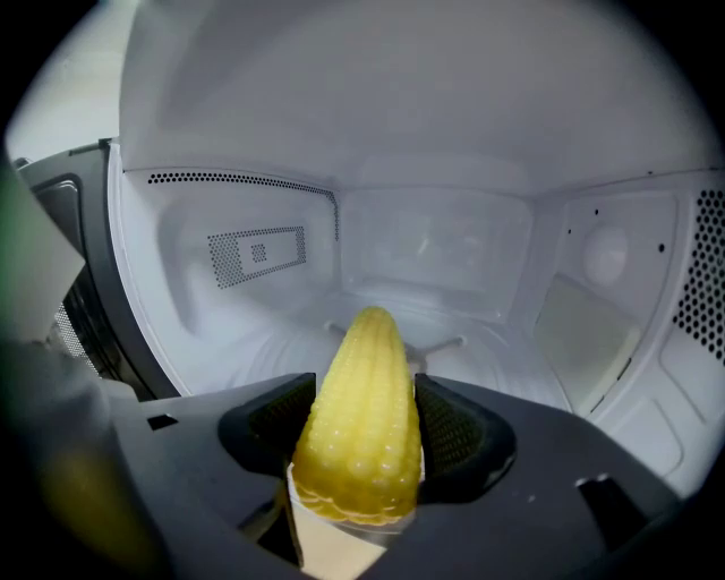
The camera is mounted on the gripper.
**Question:** what's the real distance pixel column 290, row 364 to pixel column 299, row 259
Tell me briefly.
**Answer:** The distance is about 14.7 centimeters.

**Question:** What distance is pixel column 297, row 357 from the camera at? Tell me briefly.
**Answer:** It's about 15.1 centimeters away.

**Question:** Which object has the greater depth, pixel column 229, row 240 or pixel column 300, row 264? Tell me briefly.
**Answer:** Pixel column 300, row 264 is deeper.

**Question:** Could you check which is nearer to the camera, pixel column 307, row 391 or pixel column 299, row 259? Tell me briefly.
**Answer:** Pixel column 307, row 391 sits closer.

